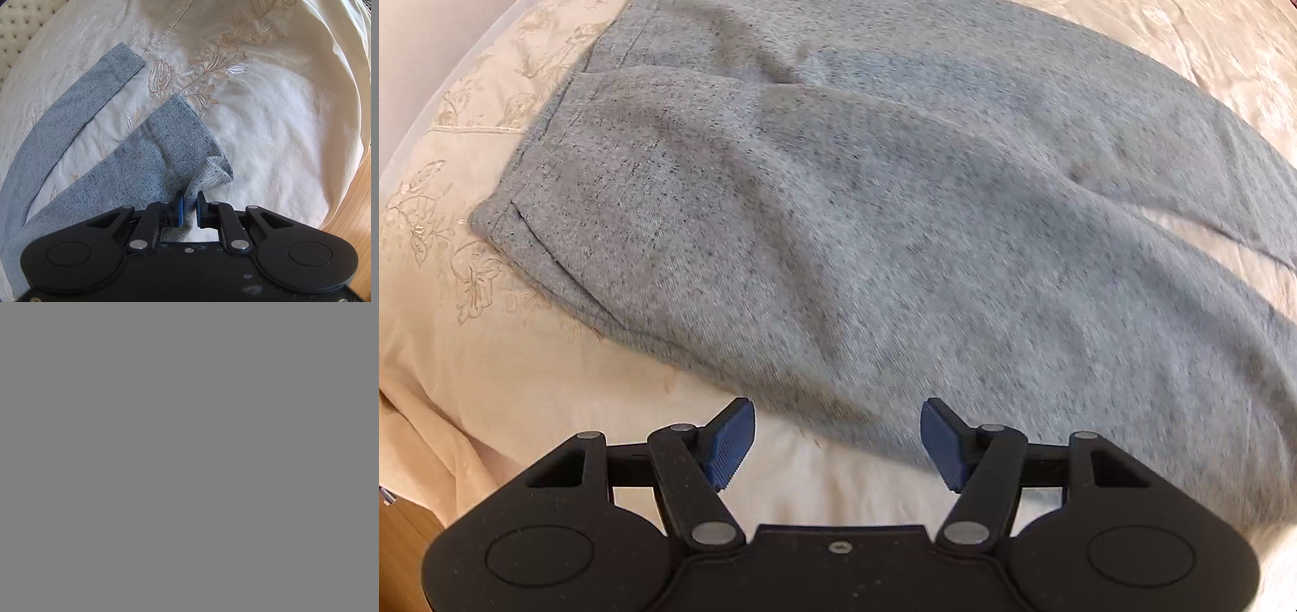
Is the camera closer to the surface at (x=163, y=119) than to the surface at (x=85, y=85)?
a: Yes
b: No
a
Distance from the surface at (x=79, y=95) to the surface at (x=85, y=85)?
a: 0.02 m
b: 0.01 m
a
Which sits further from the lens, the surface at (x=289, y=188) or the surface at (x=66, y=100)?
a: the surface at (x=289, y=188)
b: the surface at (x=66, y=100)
b
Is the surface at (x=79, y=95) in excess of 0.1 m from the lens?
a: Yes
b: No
a
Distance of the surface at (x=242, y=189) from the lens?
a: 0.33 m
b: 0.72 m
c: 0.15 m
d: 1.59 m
c
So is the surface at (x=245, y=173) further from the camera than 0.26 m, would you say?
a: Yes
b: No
b
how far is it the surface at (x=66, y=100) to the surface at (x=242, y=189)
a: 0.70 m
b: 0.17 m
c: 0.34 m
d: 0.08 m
c
